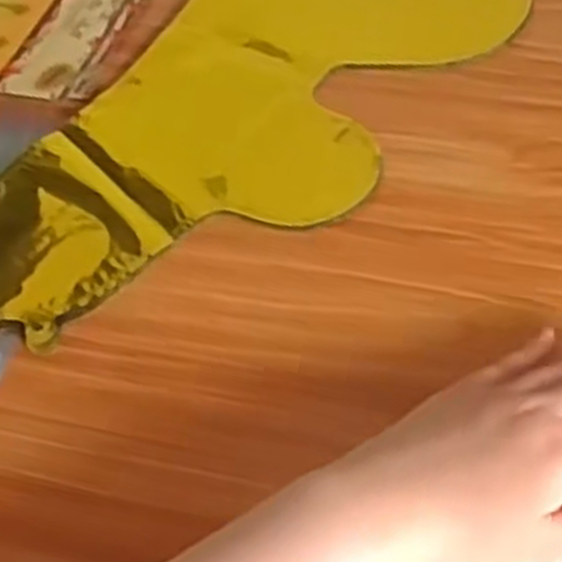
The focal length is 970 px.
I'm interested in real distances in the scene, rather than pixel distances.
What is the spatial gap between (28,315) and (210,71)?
0.208 meters

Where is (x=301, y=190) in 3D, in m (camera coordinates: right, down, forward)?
(0.012, -0.051, 0.561)

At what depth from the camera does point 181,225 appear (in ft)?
1.831

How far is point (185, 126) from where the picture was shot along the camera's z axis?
60.0 centimetres

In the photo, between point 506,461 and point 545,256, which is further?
point 545,256

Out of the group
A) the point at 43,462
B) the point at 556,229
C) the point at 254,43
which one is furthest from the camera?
the point at 254,43

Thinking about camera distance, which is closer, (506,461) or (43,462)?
(506,461)

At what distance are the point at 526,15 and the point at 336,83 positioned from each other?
5.23 inches

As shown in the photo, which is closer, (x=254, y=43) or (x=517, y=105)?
(x=517, y=105)

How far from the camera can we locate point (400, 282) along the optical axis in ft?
1.699

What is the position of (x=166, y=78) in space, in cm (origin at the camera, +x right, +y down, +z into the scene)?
(-7.2, -12.8, 63.5)

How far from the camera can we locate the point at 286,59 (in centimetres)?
63.5

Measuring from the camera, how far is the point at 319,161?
1.866ft

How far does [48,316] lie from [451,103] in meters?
0.269

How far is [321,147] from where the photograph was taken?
0.574 meters

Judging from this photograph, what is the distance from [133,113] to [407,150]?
0.575 ft

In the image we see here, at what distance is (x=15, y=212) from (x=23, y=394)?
121mm

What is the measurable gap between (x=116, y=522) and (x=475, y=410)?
0.609ft

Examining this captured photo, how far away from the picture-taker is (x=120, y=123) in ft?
2.013

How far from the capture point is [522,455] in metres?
0.386

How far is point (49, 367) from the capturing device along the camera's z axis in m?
0.506

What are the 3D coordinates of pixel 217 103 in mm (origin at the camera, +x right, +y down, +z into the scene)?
(-38, -109, 610)

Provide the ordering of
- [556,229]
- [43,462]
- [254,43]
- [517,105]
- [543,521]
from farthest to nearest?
1. [254,43]
2. [517,105]
3. [556,229]
4. [43,462]
5. [543,521]
